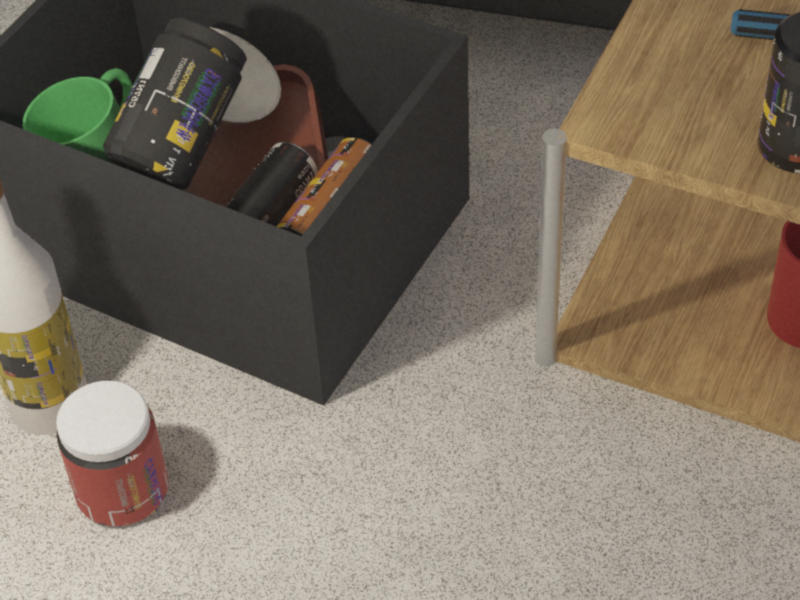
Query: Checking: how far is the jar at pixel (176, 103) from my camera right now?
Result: As far as I can tell, the jar at pixel (176, 103) is 1.59m from the camera.
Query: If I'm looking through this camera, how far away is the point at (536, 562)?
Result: The range from the camera to the point at (536, 562) is 1.55m.
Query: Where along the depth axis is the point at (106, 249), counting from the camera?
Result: The distance from the camera to the point at (106, 249) comes out to 1.66m.
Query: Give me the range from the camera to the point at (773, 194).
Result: The camera sees the point at (773, 194) at a depth of 1.42m.
